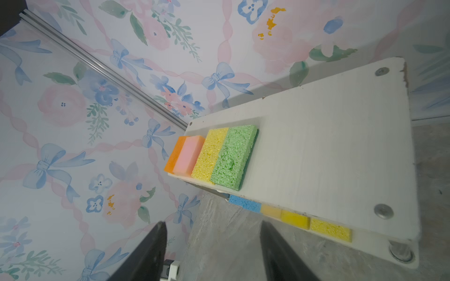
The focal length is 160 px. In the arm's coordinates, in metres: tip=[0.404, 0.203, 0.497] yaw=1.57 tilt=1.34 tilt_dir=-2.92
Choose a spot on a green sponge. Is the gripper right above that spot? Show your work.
Green sponge: pixel (231, 158)
Spot straight below the gripper: (303, 263)
Error right in the picture ≈ -0.062 m
Error up in the picture ≈ 0.157 m
Picture right, in the arm's axes = (cos(yaw), sin(yaw)) = (cos(1.57), sin(1.57)) = (0.001, 1.000)
Picture up, in the arm's axes = (-sin(yaw), cos(yaw)) = (-1.000, 0.001)
Move = error right × picture right + error up × picture up = -0.062 × (0.001, 1.000) + 0.157 × (-1.000, 0.001) = (-0.157, -0.062) m
New position = tip + move = (0.404, 0.203) + (-0.157, -0.062) = (0.247, 0.141) m
Distance to move = √((-0.157)² + (-0.062)²) = 0.169 m
Lined up (within 0.02 m)? 0.169 ≥ 0.02, so no
